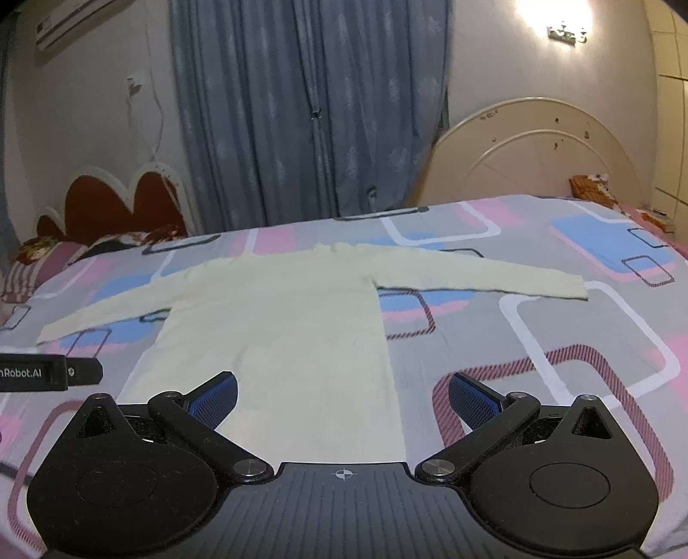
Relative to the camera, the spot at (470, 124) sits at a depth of 1.39 meters.
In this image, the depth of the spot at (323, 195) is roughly 1.54 meters.
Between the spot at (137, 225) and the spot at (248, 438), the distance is 1.73 meters.
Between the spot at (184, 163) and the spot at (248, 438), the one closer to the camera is the spot at (248, 438).
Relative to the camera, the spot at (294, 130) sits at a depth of 1.39 meters.
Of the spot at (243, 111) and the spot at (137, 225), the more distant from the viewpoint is the spot at (137, 225).
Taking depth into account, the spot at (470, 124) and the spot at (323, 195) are 0.86 meters apart.
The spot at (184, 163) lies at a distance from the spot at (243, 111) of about 0.45 meters.
